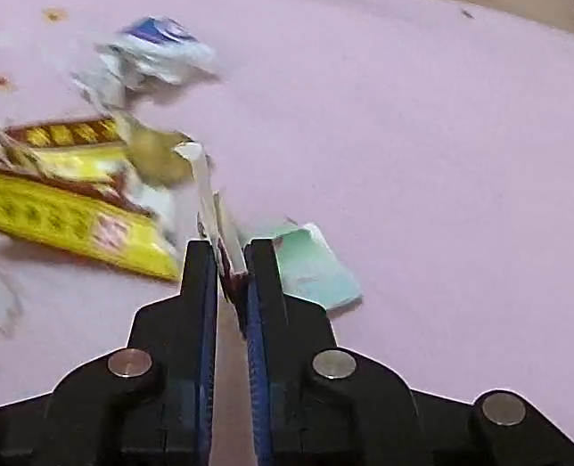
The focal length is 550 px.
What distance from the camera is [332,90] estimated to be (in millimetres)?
195

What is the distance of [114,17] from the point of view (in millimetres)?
239

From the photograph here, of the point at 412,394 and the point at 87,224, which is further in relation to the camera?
the point at 87,224

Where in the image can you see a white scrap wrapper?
(209,197)

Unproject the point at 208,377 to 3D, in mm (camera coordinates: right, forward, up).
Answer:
(-12, 86, -24)

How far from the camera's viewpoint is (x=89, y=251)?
0.492 ft

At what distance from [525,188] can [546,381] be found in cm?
6.3

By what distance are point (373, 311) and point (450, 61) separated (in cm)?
11.3

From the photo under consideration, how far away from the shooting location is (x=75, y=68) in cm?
22.2

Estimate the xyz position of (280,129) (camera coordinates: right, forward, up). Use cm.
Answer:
(-0.2, 18.4, 3.5)

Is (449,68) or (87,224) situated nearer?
(87,224)

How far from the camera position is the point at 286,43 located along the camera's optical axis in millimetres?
215

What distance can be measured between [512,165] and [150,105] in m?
0.133

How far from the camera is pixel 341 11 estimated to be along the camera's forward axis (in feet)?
0.749

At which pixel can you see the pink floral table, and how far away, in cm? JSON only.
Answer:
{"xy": [449, 144], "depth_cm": 17.3}

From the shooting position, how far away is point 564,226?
5.90 inches

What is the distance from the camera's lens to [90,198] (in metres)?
0.149

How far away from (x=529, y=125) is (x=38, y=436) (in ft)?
0.565
